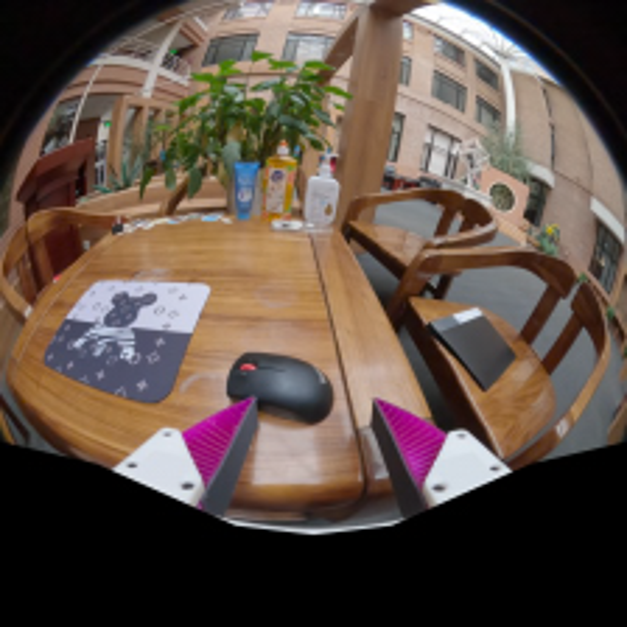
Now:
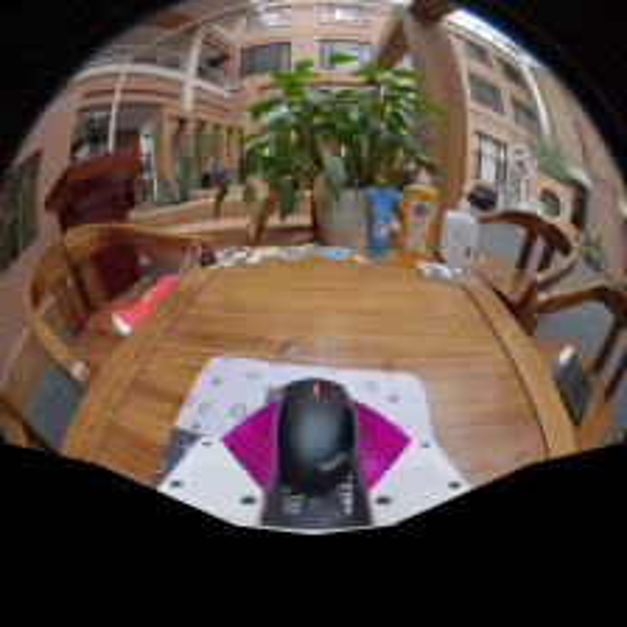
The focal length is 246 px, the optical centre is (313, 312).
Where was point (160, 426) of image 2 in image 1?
[59, 320]
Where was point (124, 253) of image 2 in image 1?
[69, 235]
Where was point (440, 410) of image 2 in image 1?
[216, 307]
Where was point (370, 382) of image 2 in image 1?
[174, 288]
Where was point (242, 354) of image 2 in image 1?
[111, 279]
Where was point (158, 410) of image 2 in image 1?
[60, 313]
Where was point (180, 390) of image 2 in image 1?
[74, 301]
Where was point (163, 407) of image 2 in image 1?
[63, 311]
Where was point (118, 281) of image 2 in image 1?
[64, 263]
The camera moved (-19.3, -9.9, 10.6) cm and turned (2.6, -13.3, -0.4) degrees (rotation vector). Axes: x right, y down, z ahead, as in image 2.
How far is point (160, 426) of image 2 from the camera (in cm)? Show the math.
Match in image 1: (59, 320)
Lens distortion: too large to triangulate
Estimated depth ≈ 20.1 cm
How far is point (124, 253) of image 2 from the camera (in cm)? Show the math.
Match in image 1: (69, 235)
Lens distortion: too large to triangulate
Estimated depth ≈ 125.8 cm
